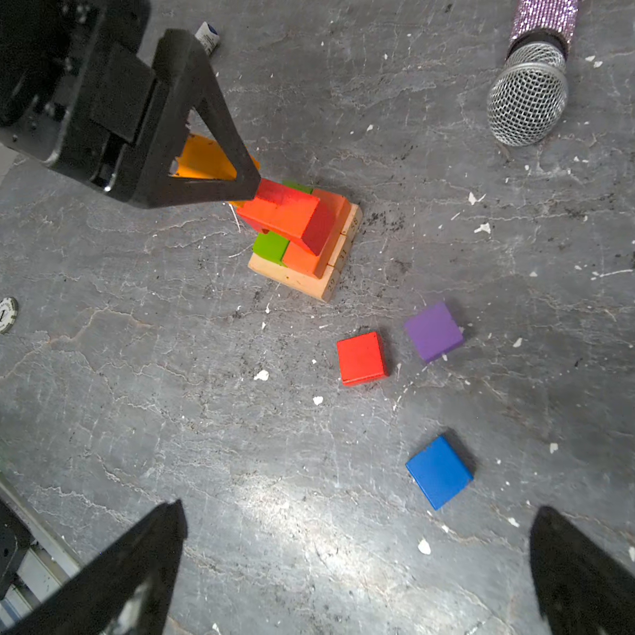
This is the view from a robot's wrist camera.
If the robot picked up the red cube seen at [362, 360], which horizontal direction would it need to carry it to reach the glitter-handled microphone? Right.
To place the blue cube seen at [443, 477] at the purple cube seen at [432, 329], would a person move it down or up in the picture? Up.
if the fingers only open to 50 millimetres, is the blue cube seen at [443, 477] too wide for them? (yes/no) No.
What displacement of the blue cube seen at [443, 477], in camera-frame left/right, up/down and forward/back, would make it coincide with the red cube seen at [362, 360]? 48 millimetres left, 62 millimetres up, 32 millimetres forward.
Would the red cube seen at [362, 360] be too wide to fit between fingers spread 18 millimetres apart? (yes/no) Yes.
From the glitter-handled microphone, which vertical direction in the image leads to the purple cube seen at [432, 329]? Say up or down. Down.
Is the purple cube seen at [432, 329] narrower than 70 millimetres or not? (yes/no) Yes.
